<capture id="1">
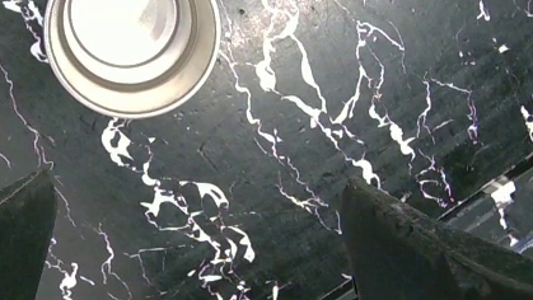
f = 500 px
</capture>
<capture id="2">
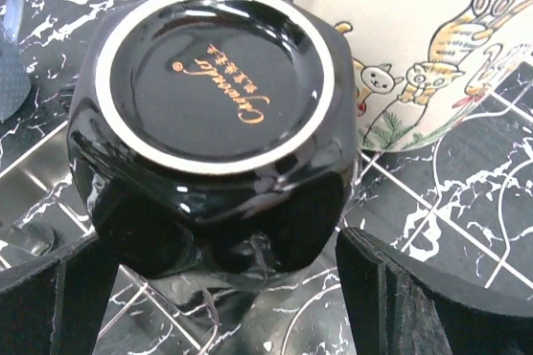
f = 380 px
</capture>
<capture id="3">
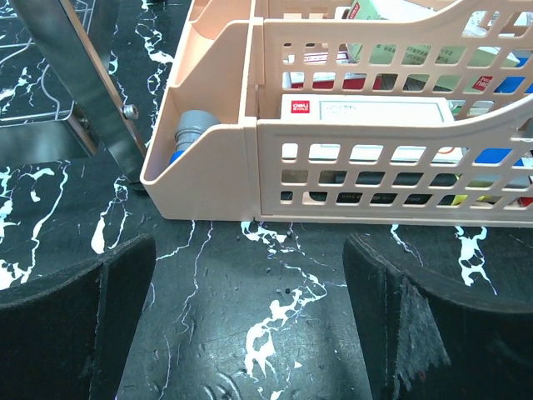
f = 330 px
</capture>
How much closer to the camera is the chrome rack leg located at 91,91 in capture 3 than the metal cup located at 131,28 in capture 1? 13.1 cm.
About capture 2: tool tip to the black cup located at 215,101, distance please 7.6 cm.
